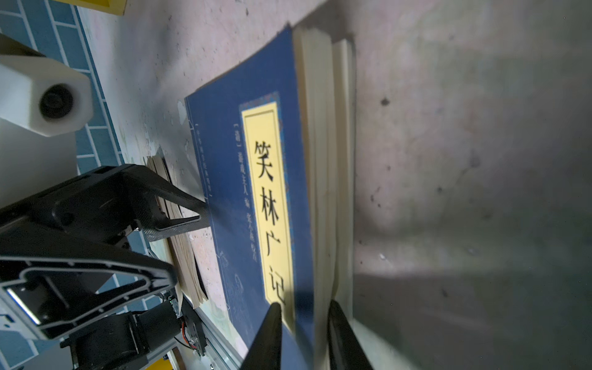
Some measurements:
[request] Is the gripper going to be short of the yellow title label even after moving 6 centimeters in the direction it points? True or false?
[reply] false
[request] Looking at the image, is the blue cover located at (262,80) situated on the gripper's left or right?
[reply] left
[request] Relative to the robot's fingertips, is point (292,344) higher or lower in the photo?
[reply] lower
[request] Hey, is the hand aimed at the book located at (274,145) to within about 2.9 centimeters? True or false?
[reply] false
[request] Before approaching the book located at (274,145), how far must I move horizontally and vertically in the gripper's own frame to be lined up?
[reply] left: 0.9 centimeters, up: 6.7 centimeters
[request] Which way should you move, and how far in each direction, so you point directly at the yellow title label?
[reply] left: 1.5 centimeters, up: 7.5 centimeters
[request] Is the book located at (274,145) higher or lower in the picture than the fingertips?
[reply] higher
